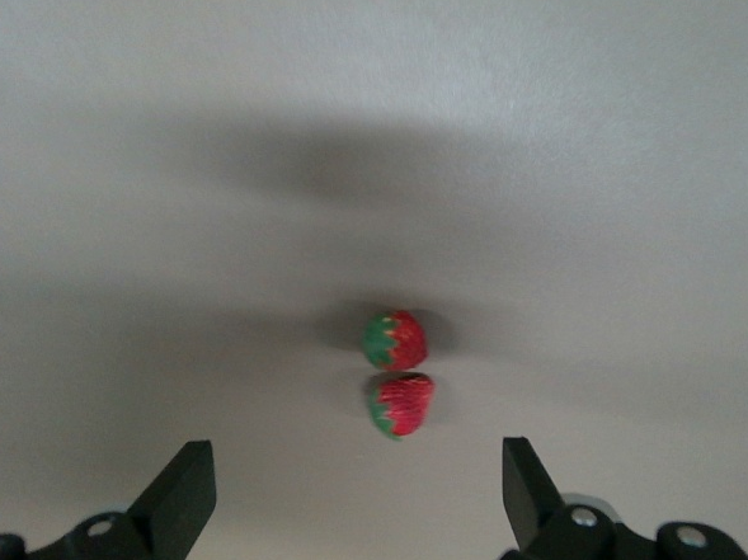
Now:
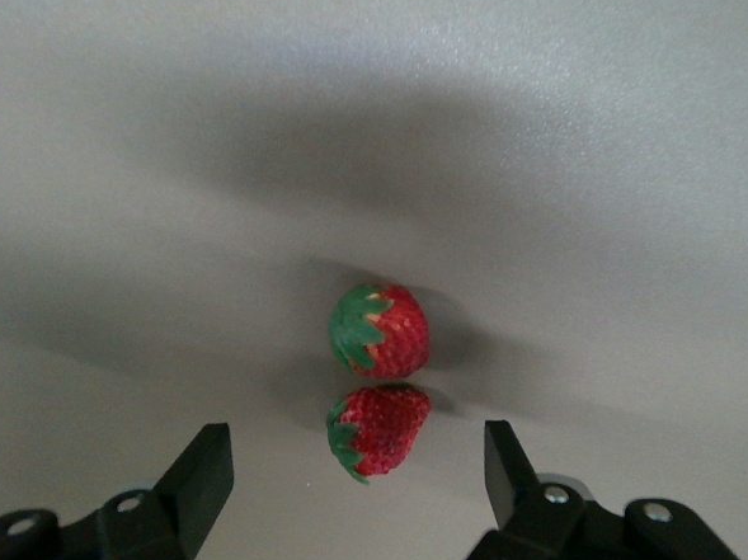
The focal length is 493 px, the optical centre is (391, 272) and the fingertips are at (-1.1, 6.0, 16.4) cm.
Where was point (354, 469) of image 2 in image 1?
[390, 433]
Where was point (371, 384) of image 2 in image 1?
[393, 375]
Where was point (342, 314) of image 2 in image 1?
[368, 332]
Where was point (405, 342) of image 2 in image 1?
[412, 345]
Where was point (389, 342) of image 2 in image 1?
[401, 346]
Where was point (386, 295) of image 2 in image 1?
[396, 317]
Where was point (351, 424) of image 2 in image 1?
[383, 403]
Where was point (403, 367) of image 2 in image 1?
[412, 361]
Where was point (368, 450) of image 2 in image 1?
[397, 419]
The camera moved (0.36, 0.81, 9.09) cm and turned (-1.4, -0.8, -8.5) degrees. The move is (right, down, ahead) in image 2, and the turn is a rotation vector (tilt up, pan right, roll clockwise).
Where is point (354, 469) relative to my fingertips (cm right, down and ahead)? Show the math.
Match in image 1: (390, 433)
Lens distortion: small
With the camera's turn undone = (390, 433) rotated by (1.4, 0.8, 8.5) degrees = (374, 418)
Shift in y = 418 − 469 = -51 px
Pixels from centre = 418 − 272 = 146 px
Depth = (focal length × move down − pixels from centre × move ahead) ÷ shift = (493 × 0.81 − 146 × 9.09) ÷ (-51) = (399.33 − 1327.14) ÷ (-51) = -927.81 ÷ (-51) = 18.2 cm
Right of the camera = (x − centre x) × depth ÷ focal length = (354 − 391) × 18.2 ÷ 493 = -1.4 cm
Down from the camera = (y − centre y) × depth ÷ focal length = (469 − 272) × 18.2 ÷ 493 = 7.3 cm
Offset = (right, down, depth) − fingertips = (-1.4, 7.3, 18.2) − (-1.1, 6.0, 16.4) = (-0.3, 1.3, 1.8) cm
Is that point where the fingertips would close? no
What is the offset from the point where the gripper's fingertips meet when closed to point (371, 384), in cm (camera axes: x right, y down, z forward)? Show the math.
Match in image 1: (393, 375)
Lens distortion: small
With the camera's turn undone = (393, 375) rotated by (1.4, 0.8, 8.5) degrees = (386, 362)
Shift in y = 362 − 384 = -22 px
Pixels from centre = 362 − 272 = 90 px
Depth = (focal length × move down − pixels from centre × move ahead) ÷ shift = (493 × 0.81 − 90 × 9.09) ÷ (-22) = (399.33 − 818.1) ÷ (-22) = -418.77 ÷ (-22) = 19.0 cm
Right of the camera = (x − centre x) × depth ÷ focal length = (371 − 391) × 19.0 ÷ 493 = -0.8 cm
Down from the camera = (y − centre y) × depth ÷ focal length = (384 − 272) × 19.0 ÷ 493 = 4.3 cm
Offset = (right, down, depth) − fingertips = (-0.8, 4.3, 19.0) − (-1.1, 6.0, 16.4) = (0.3, -1.7, 2.6) cm
Is that point where the fingertips would close? no
